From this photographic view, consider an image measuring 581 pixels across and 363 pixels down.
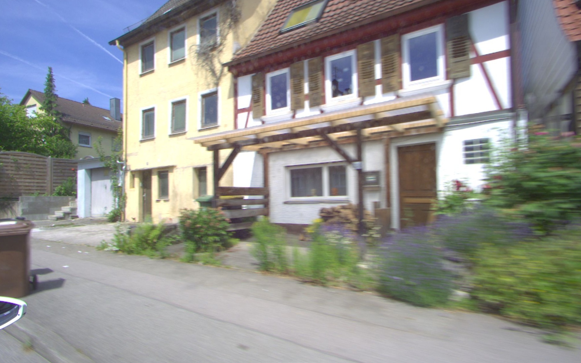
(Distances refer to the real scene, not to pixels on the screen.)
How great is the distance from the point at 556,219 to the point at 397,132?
3.78m

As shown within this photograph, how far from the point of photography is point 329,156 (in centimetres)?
749

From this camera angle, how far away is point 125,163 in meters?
11.9

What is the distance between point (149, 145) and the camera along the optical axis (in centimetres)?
1141

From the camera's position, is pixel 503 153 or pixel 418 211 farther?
pixel 418 211

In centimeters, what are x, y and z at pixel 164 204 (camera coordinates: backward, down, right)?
(-1061, 80, -447)

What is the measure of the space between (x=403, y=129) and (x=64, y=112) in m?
31.5

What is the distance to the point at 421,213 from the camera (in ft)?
21.3

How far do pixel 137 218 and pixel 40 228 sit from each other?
2880mm

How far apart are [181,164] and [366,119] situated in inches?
280

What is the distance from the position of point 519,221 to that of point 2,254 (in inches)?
235

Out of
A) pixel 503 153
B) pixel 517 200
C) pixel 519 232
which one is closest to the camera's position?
pixel 519 232

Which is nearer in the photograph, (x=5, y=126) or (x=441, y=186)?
(x=441, y=186)

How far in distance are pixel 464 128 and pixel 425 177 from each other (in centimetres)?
120

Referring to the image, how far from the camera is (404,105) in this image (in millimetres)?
4421

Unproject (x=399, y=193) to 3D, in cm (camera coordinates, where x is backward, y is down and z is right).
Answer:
(-673, 25, 247)

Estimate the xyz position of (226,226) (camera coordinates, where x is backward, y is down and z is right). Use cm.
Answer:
(-636, 93, -137)

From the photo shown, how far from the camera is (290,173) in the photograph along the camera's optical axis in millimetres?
8262

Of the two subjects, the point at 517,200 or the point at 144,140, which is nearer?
the point at 517,200

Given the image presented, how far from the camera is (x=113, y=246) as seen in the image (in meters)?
6.32

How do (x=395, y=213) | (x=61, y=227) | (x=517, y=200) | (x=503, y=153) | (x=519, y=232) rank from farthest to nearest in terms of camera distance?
1. (x=61, y=227)
2. (x=395, y=213)
3. (x=503, y=153)
4. (x=517, y=200)
5. (x=519, y=232)

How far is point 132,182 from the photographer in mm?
11777

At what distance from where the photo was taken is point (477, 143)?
19.0 feet
